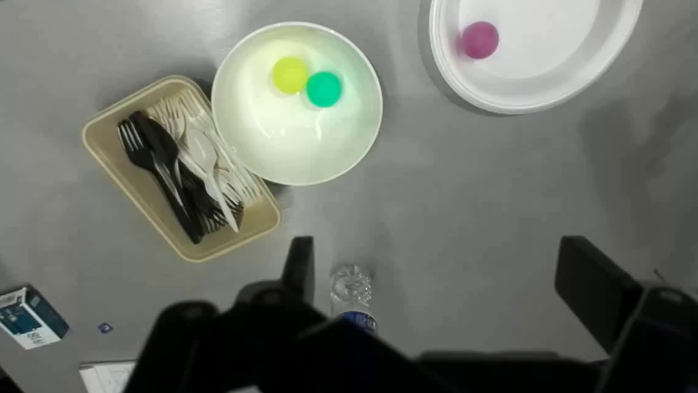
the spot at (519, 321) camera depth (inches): 29.9
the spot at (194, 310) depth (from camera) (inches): 4.2
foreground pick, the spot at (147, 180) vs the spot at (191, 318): spot at (191, 318)
